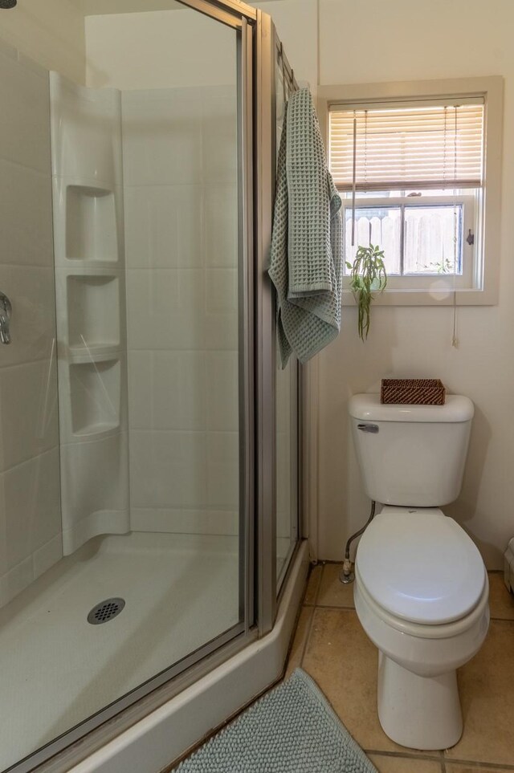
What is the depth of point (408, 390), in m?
1.743
